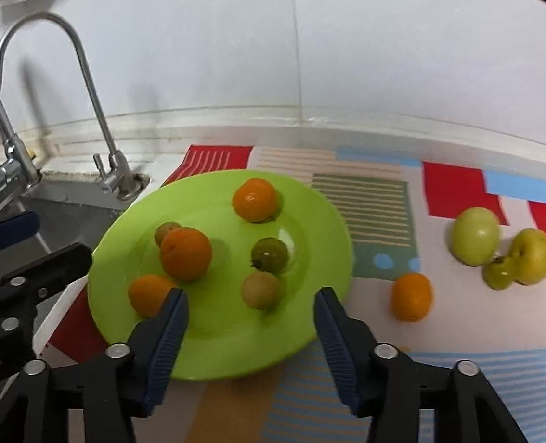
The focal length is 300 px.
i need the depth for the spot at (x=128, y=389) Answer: 6.3 cm
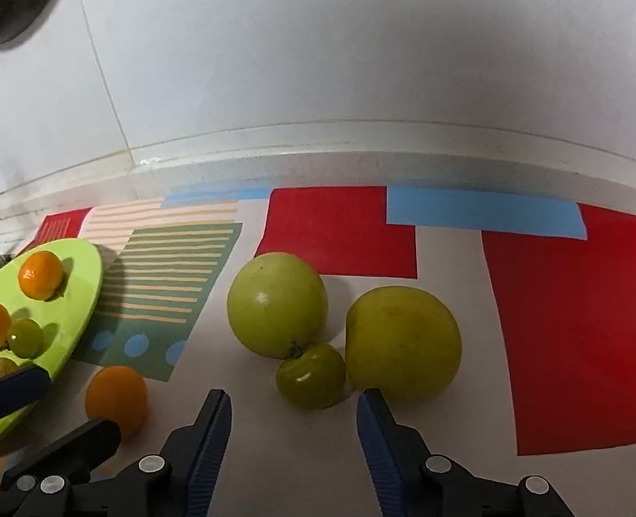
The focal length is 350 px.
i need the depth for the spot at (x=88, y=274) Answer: 21.3 cm
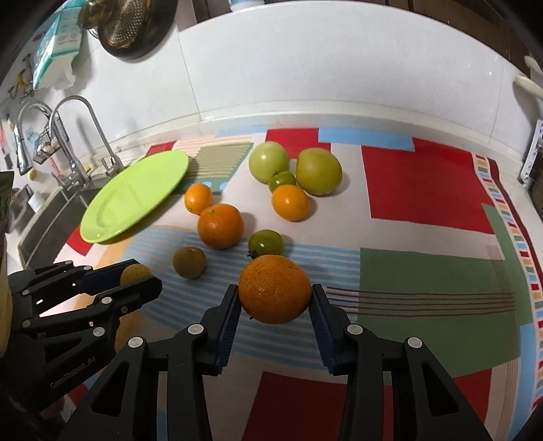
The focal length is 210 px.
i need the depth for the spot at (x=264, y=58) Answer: 24.9 cm
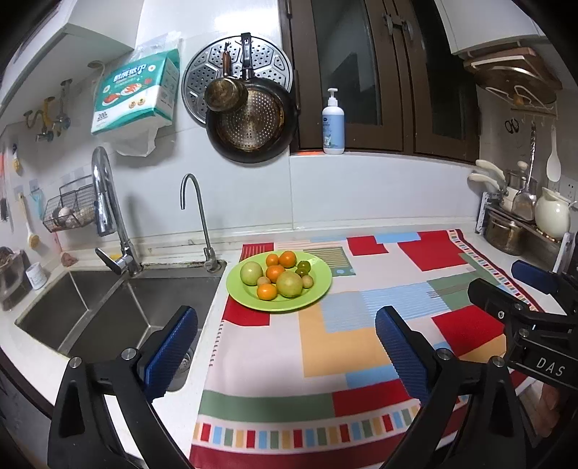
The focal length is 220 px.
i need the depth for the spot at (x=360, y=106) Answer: 54.6 cm
